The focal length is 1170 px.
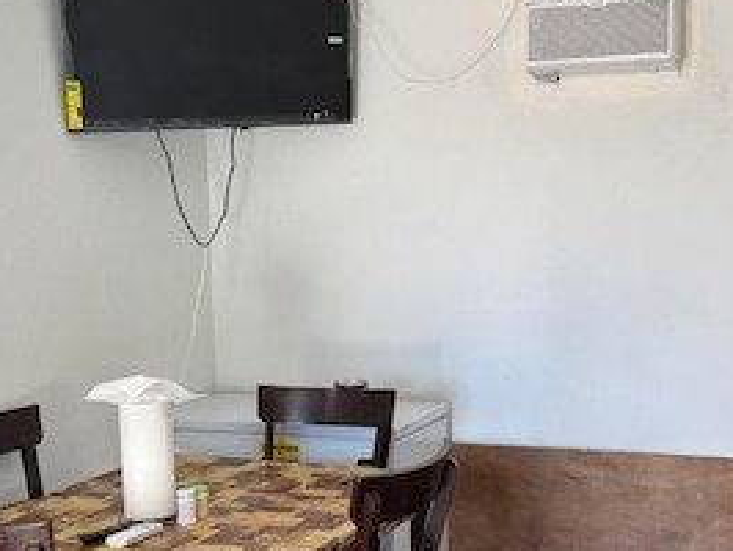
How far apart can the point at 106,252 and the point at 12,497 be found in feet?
2.71

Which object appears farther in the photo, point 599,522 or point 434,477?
point 599,522

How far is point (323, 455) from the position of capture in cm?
357

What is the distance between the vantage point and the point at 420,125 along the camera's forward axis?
13.0 feet

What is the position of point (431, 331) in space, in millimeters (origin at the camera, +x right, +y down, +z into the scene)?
(223, 193, 3977)

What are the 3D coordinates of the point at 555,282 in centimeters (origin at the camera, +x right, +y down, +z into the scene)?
(62, 2, 380)

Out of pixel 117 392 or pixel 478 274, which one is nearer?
pixel 117 392

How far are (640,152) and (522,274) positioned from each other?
21.6 inches

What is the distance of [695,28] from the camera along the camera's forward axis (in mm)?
3562

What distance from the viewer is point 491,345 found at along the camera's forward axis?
153 inches

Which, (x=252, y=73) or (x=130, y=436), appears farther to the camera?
(x=252, y=73)

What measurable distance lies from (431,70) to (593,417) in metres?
1.26

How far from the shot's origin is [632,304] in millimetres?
3699

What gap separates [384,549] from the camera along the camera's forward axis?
3343 mm

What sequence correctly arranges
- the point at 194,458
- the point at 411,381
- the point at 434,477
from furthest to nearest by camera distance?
the point at 411,381 > the point at 194,458 > the point at 434,477

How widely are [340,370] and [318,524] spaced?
1.51 meters

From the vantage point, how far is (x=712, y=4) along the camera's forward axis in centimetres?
354

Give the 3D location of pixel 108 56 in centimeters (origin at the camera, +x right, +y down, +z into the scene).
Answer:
(-75, -64, 353)

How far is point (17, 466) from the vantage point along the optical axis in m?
3.26

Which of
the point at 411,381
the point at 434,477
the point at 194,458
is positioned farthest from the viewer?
the point at 411,381

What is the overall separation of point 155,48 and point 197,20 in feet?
0.53

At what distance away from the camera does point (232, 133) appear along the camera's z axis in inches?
166

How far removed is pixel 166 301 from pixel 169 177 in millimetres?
418
